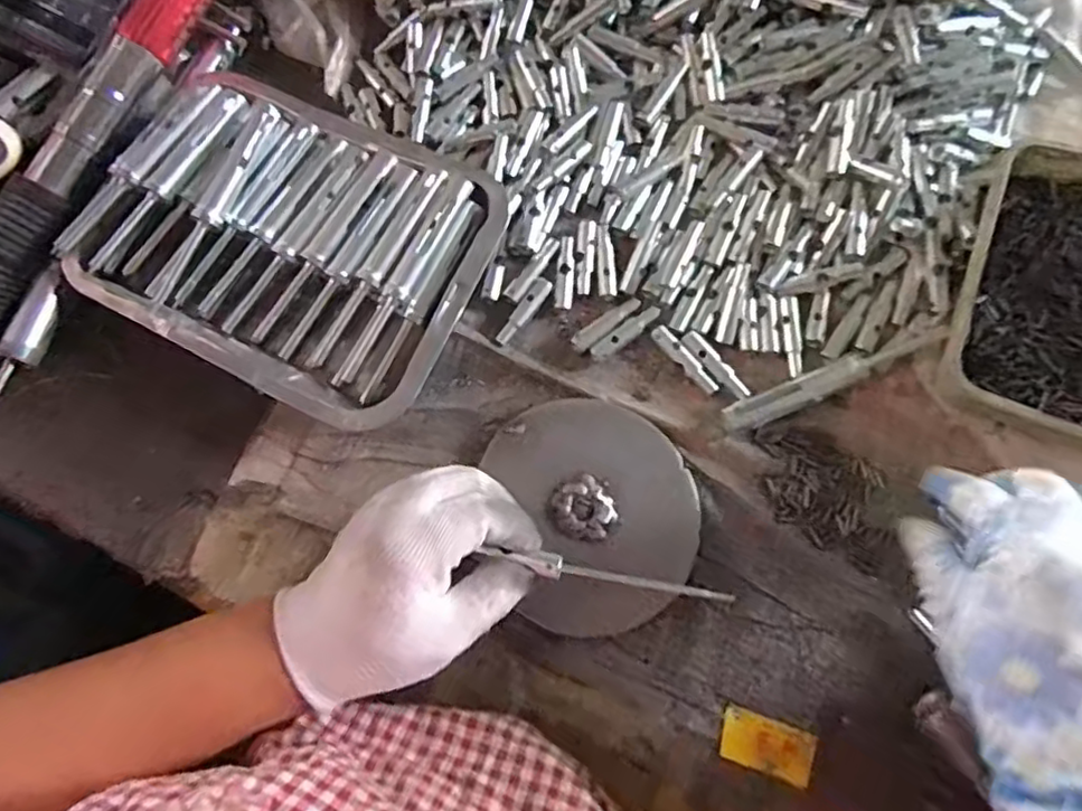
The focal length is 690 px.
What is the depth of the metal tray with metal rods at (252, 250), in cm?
44.1
